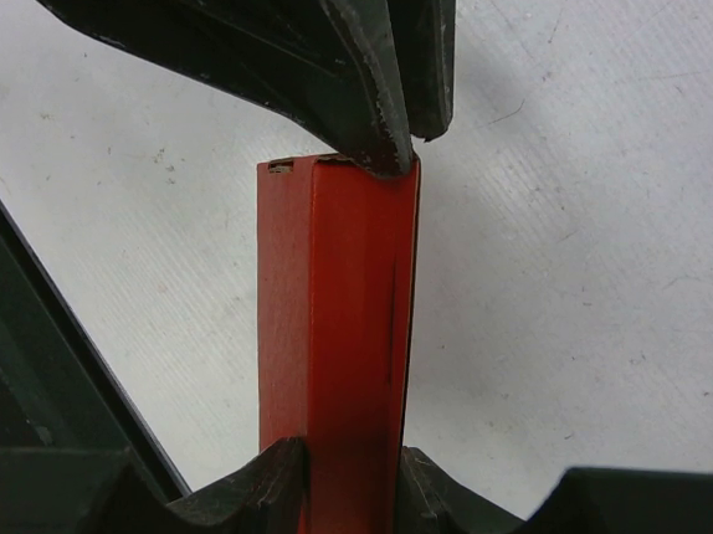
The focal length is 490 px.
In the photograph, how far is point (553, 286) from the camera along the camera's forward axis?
0.809 ft

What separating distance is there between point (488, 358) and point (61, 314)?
0.266 metres

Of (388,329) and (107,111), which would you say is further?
(107,111)

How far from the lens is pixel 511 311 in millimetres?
252

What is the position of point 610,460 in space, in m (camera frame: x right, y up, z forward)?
(0.129, -0.098, 0.251)

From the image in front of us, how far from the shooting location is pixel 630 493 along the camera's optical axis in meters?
0.037

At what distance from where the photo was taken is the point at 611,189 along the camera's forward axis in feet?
0.773

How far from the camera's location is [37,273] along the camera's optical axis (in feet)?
1.019

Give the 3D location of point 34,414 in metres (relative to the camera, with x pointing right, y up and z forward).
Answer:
(-0.218, -0.100, 0.325)

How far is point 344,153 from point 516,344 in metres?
0.183

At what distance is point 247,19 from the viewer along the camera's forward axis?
8.8 centimetres

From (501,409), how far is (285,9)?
0.230 m

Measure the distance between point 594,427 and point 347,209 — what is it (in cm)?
21.0

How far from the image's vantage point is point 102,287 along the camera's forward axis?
30.4 centimetres

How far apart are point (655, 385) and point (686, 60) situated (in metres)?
0.154

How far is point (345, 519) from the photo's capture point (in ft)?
0.411

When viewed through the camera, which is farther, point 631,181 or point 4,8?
point 4,8

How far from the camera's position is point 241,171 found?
27.4 cm

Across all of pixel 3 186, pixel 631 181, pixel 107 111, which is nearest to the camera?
pixel 631 181

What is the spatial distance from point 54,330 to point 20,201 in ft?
0.286

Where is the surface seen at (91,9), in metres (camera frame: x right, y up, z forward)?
(-0.049, 0.048, 0.089)

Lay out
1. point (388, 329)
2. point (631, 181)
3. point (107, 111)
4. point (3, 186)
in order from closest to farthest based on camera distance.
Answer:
point (388, 329)
point (631, 181)
point (107, 111)
point (3, 186)

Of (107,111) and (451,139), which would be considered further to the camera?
(107,111)
